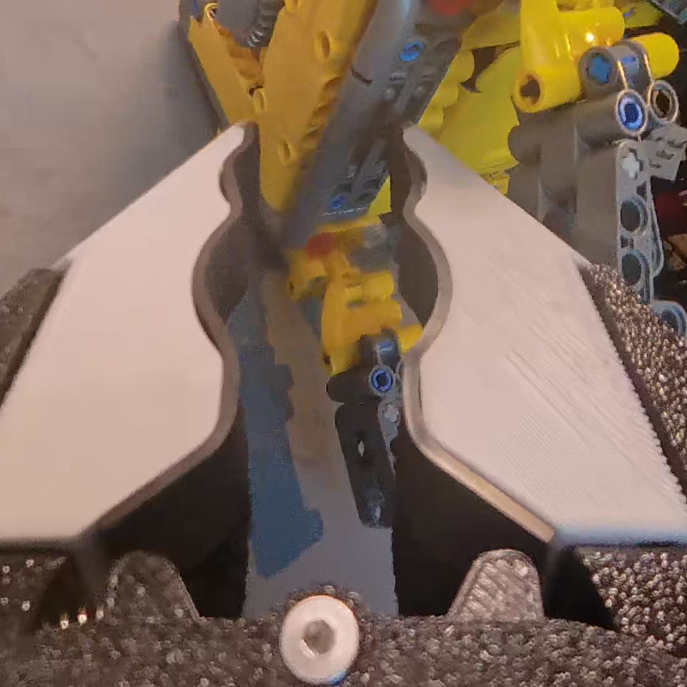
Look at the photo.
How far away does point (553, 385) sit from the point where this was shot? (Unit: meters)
Approx. 0.08 m
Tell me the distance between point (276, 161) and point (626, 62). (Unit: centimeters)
Approx. 7 cm
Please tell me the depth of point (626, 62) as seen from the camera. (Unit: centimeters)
Approx. 11 cm
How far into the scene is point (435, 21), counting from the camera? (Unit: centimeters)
Approx. 11 cm
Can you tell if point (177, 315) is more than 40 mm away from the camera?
Yes
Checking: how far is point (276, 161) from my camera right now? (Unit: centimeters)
Approx. 15 cm
